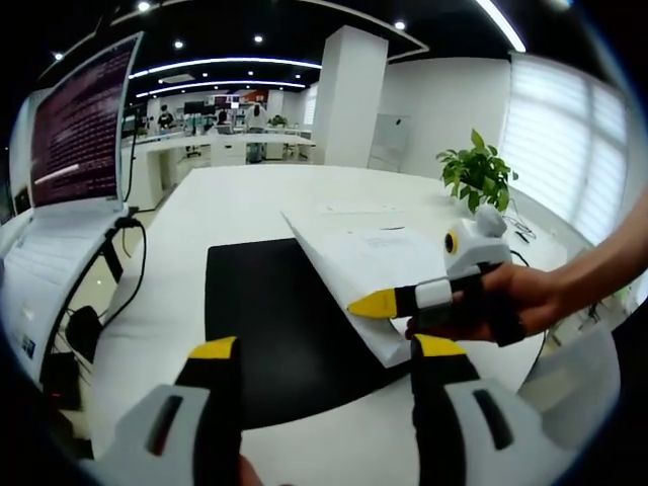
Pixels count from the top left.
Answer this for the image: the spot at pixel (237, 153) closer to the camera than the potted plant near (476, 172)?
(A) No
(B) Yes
(A)
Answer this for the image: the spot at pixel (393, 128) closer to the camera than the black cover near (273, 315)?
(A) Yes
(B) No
(B)
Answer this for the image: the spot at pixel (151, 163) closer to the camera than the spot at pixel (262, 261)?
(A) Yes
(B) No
(B)
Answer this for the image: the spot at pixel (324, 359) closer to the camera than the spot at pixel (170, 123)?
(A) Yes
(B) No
(A)
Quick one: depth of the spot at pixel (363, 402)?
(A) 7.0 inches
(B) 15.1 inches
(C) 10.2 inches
(A)
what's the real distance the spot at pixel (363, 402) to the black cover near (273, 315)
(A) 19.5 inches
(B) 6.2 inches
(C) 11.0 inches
(B)
